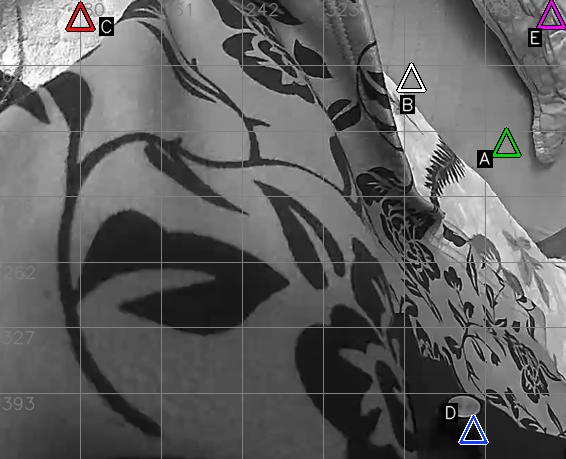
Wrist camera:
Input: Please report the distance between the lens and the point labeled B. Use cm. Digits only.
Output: 51.0
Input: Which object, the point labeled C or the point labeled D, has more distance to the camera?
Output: point labeled C
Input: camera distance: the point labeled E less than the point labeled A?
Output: yes
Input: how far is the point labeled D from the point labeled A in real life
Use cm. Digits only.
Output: 59.0
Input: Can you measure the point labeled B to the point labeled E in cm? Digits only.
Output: 20.2
